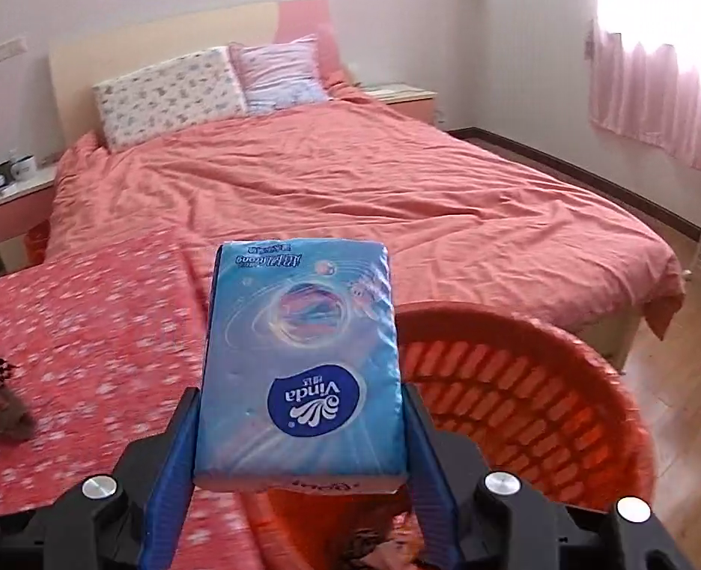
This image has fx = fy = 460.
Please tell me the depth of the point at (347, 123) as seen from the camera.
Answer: Around 180cm.
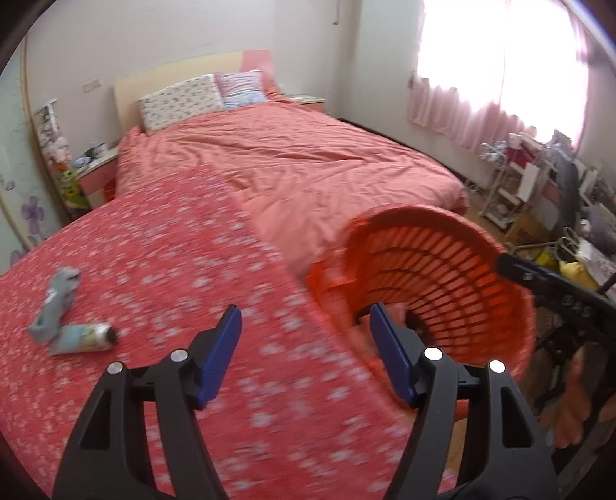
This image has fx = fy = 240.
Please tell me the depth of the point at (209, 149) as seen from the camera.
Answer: Around 105cm.
